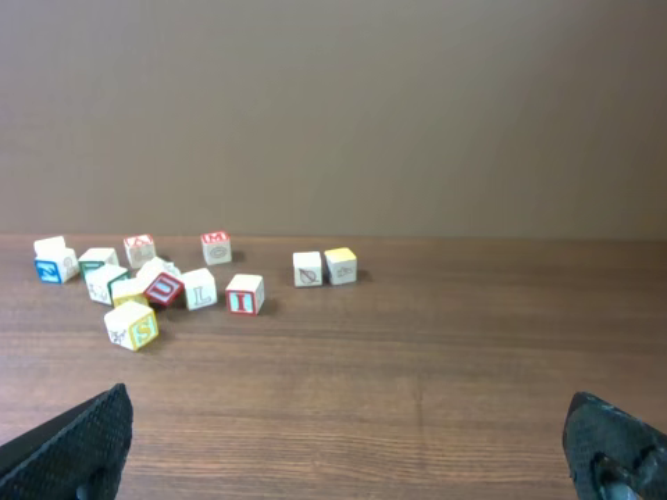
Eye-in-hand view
- In the direction the gripper is pointing, how far off is the plain-faced cube at (339, 257) (centimeters)? Tell me briefly.
- About 38.8 cm, forward only.
- The lettered cube at (132, 325) closer than 70 cm to the fingertips?
- yes
- does the cream cube at (307, 259) fall within 20 cm of gripper tips
- no
- What is the lateral distance, with direction, from the gripper tips to the plain-faced cube at (339, 257) (centimeters)? Tell me briefly.
- Best guess: 1.3 cm to the left.
